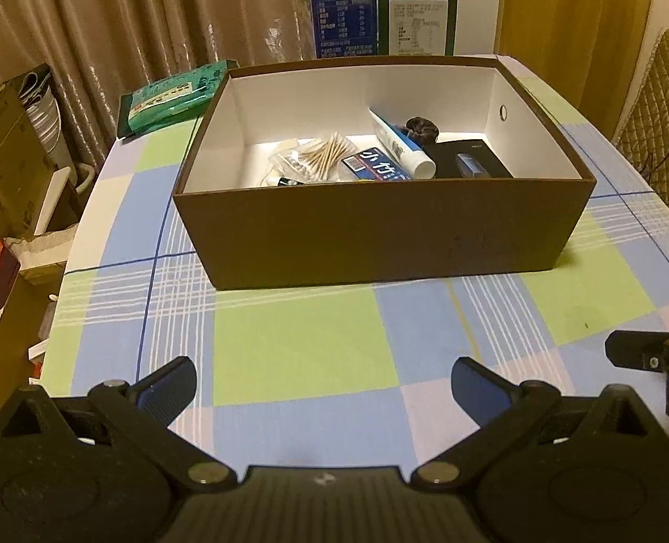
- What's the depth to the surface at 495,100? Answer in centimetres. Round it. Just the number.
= 42
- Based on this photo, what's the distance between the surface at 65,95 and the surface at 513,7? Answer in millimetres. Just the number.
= 1454
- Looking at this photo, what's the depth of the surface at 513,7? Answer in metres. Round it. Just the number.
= 0.61
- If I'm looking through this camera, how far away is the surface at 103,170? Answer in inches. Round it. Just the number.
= 19
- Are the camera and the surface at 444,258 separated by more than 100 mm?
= yes
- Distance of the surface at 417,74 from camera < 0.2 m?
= no
